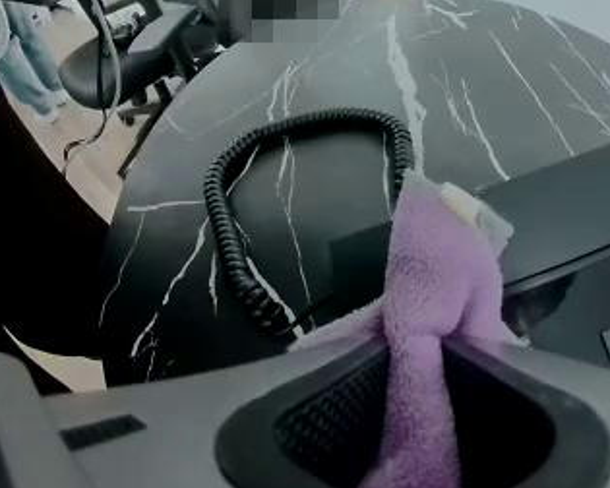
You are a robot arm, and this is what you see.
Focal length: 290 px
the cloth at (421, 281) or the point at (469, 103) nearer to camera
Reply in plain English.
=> The cloth at (421, 281) is closer.
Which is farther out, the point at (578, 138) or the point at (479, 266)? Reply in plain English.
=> The point at (578, 138) is further.
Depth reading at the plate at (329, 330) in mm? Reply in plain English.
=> No plate in view, so I can't say.
